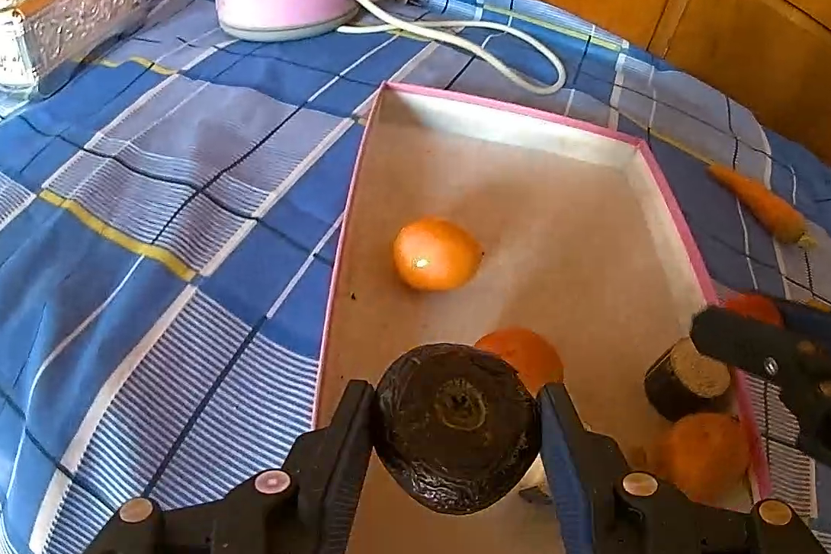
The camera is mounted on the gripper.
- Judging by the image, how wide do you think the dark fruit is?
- 3.9 centimeters
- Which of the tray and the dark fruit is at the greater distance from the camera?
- The tray
